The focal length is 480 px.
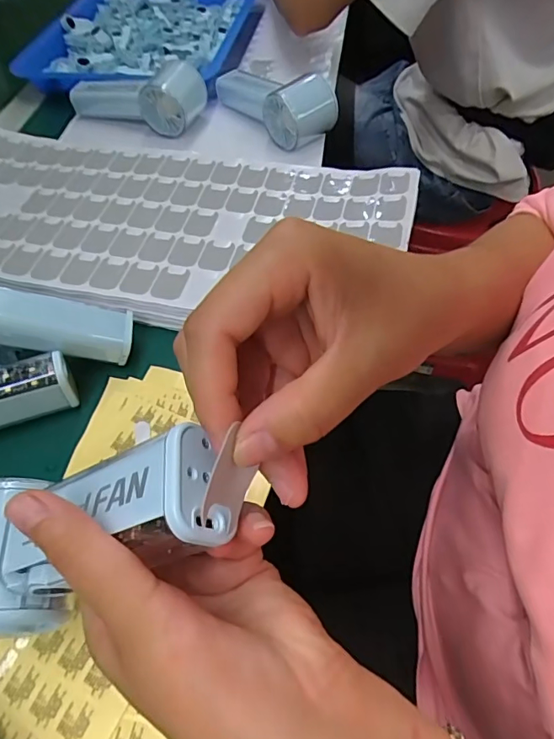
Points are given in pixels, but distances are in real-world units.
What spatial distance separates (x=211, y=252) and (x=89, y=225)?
0.390 feet

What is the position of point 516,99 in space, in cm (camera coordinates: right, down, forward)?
(31.2, -35.1, 62.5)

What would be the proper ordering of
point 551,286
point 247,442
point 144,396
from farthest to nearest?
1. point 144,396
2. point 551,286
3. point 247,442

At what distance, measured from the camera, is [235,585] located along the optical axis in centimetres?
18.9

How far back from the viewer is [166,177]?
45.6 centimetres

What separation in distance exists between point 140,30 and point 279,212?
47.5cm

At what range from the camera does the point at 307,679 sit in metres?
0.148

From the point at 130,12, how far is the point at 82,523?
83.3 centimetres

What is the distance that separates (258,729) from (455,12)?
67.1cm

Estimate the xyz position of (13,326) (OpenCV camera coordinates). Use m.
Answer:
(-0.173, -0.028, 0.316)

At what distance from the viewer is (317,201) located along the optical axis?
0.422 meters

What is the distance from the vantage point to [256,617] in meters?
0.172

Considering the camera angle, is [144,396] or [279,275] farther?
[144,396]

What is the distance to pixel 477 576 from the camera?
0.983ft

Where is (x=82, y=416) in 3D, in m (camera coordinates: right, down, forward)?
(-0.136, 0.033, 0.336)

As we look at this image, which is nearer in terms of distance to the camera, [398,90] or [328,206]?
[328,206]

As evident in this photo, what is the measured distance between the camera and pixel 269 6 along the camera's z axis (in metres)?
0.709

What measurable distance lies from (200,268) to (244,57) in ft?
1.413

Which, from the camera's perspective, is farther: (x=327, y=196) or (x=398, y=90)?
(x=398, y=90)

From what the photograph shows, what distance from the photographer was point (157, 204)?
1.434 feet

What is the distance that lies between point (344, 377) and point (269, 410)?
0.027 metres

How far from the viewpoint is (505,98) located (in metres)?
0.628

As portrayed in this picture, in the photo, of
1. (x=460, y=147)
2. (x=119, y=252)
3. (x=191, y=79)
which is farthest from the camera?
(x=460, y=147)
